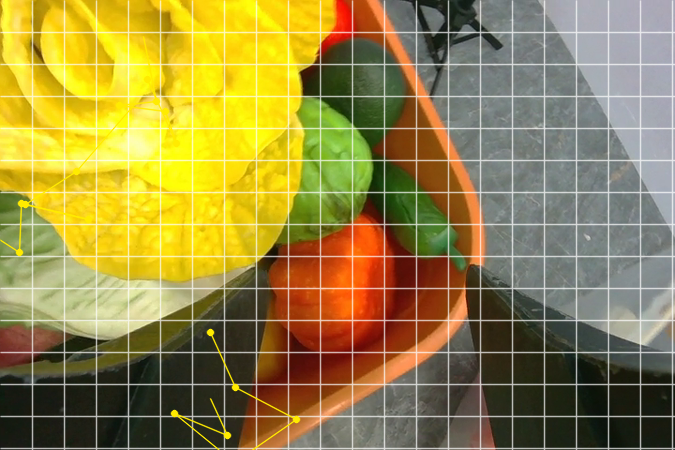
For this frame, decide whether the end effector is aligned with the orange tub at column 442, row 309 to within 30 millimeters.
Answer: no
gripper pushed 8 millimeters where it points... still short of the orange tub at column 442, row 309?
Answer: yes
